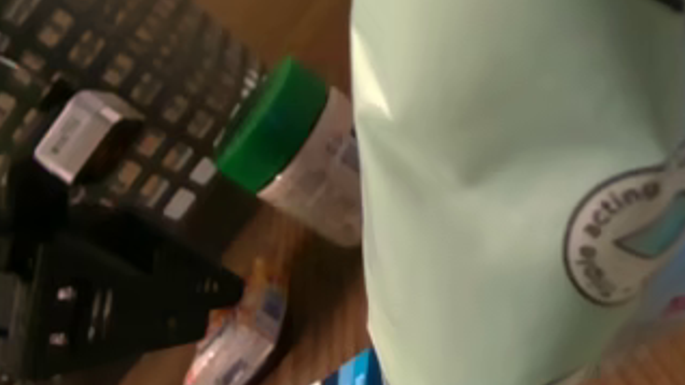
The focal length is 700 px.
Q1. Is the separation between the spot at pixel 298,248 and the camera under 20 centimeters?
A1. No.

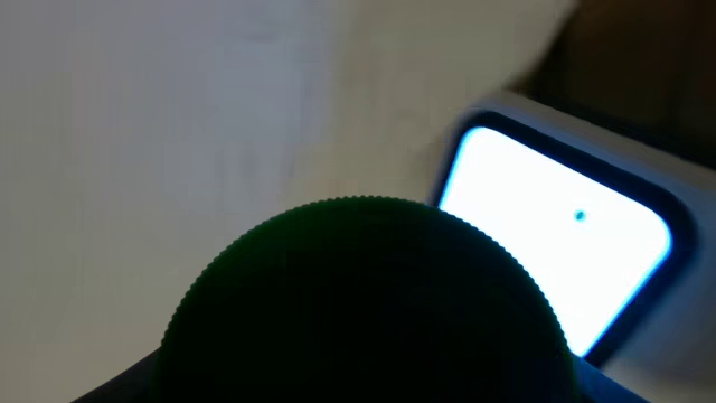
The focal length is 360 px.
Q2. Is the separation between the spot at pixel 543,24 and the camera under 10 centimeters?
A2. No.

